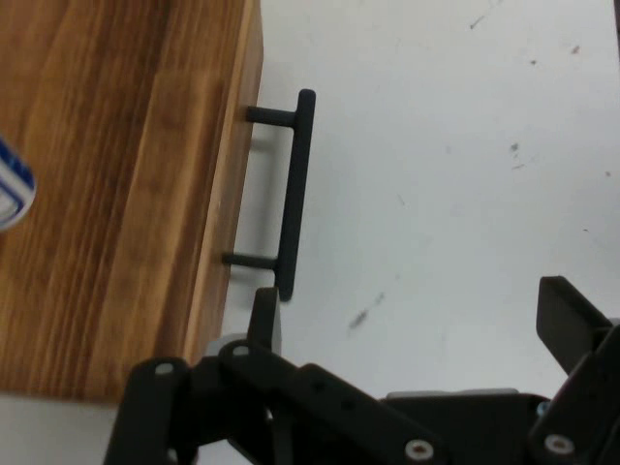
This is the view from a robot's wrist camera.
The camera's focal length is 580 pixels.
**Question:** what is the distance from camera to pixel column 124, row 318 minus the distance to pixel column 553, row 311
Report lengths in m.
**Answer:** My estimate is 0.179 m.

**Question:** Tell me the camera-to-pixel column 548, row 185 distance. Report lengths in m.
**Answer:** I'd estimate 0.530 m.

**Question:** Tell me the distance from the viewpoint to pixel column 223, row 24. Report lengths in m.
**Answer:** Roughly 0.429 m from the viewpoint.

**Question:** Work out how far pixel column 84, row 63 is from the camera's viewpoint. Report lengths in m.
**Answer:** About 0.412 m.

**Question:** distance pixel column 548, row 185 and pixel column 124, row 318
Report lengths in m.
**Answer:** Roughly 0.382 m in a straight line.

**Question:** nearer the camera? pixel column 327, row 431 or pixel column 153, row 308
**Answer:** Pixel column 327, row 431 is nearer the lens.

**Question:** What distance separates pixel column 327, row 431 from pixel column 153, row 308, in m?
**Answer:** Straight line: 0.266 m.

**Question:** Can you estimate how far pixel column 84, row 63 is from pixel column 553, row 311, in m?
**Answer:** Looks like 0.360 m.

